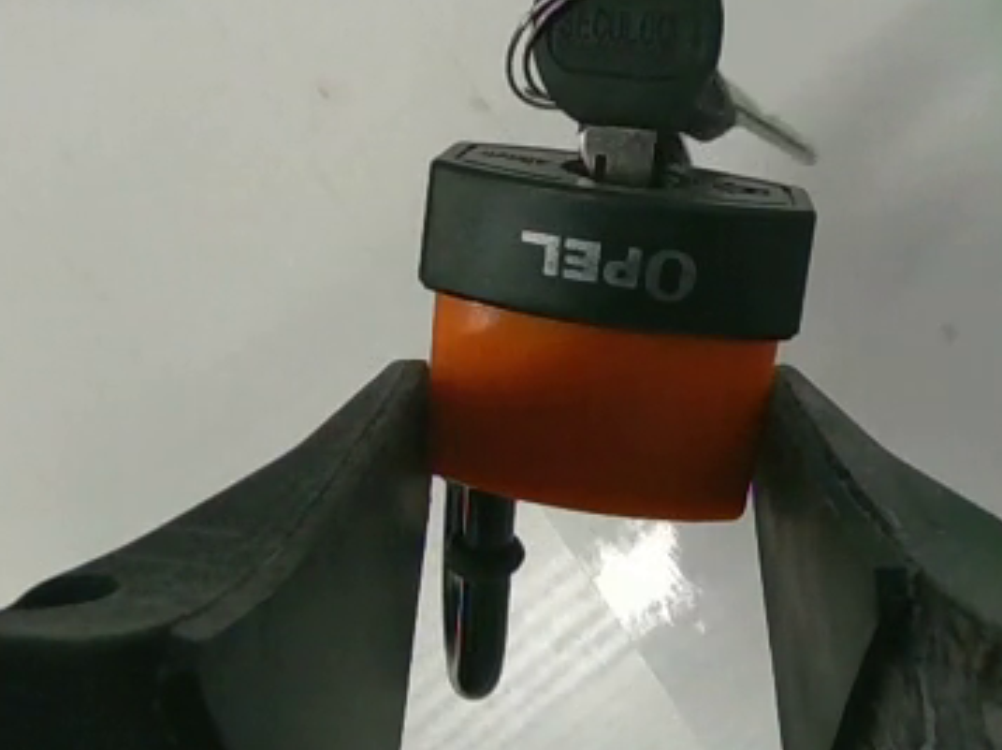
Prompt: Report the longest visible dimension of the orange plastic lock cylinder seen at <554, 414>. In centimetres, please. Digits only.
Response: 4.0

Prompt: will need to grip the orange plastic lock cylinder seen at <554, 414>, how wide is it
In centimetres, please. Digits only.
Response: 2.3

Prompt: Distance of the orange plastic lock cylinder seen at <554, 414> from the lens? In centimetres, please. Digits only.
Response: 13.1

